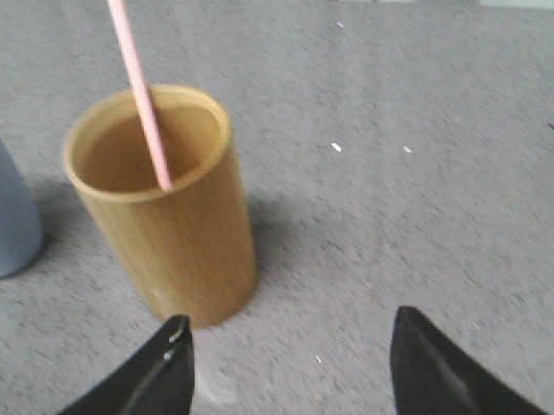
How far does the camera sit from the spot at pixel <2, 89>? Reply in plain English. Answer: Looking through the camera, the spot at pixel <2, 89> is about 50.9 centimetres away.
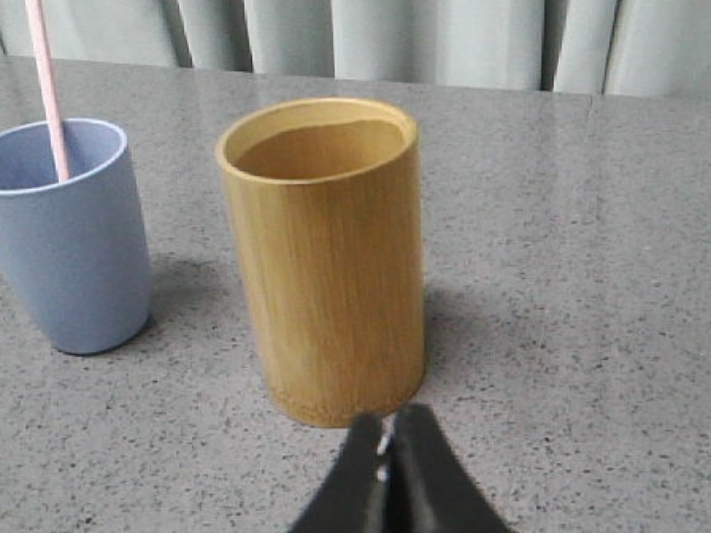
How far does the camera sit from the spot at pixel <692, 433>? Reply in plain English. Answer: Looking through the camera, the spot at pixel <692, 433> is about 34.0 centimetres away.
